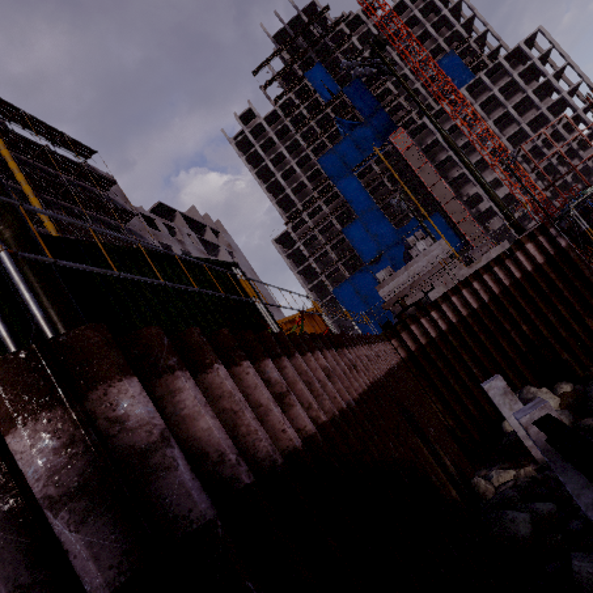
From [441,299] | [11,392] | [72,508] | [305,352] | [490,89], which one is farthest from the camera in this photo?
[490,89]

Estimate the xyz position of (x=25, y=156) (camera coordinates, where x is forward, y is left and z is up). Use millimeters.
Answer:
(36239, 20968, 10751)

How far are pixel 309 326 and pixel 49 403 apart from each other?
10632mm

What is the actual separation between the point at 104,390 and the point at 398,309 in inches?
742

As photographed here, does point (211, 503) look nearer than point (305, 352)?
Yes

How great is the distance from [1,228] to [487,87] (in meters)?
92.2

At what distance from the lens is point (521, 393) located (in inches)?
551

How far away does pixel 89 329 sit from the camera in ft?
7.80

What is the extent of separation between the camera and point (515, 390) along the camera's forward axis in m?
15.5

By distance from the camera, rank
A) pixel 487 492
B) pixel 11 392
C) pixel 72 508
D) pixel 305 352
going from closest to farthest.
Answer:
pixel 72 508 → pixel 11 392 → pixel 305 352 → pixel 487 492

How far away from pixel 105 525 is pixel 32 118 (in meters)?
44.1

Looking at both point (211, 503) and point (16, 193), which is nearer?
point (211, 503)

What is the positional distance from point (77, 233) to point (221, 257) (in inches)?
1388

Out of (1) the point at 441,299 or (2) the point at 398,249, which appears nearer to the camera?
(1) the point at 441,299

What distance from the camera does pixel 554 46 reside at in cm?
7175

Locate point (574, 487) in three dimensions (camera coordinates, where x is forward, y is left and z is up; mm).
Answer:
(6497, -4767, -3279)

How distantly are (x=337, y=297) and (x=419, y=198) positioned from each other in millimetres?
23240

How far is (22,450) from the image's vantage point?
2.03m

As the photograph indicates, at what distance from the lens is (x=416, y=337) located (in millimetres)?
16807

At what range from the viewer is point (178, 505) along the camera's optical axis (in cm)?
207

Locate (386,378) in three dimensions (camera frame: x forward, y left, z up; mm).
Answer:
(10068, -2277, -2070)

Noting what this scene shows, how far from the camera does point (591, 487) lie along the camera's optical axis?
6.42m

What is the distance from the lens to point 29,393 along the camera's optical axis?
213 centimetres
